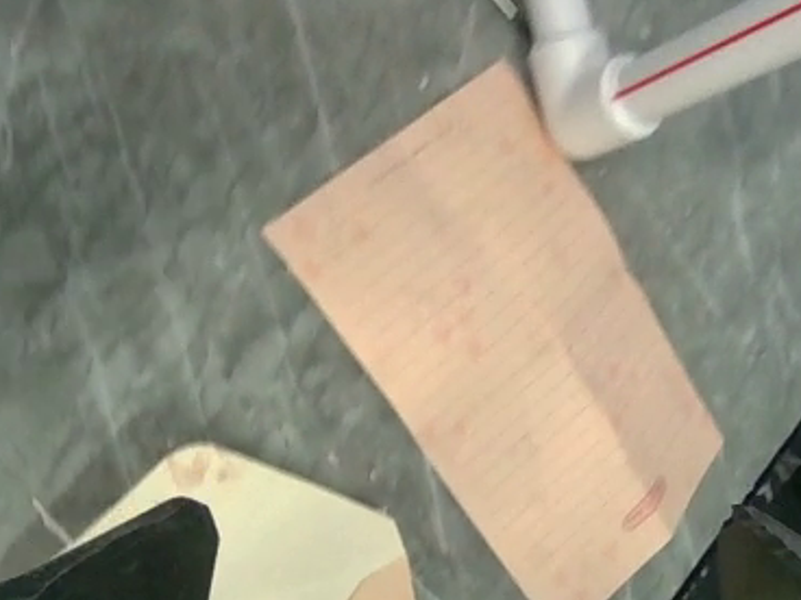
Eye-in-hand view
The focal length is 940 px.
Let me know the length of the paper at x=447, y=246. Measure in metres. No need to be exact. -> 0.22 metres
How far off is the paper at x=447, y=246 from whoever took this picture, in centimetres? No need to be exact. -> 37 centimetres
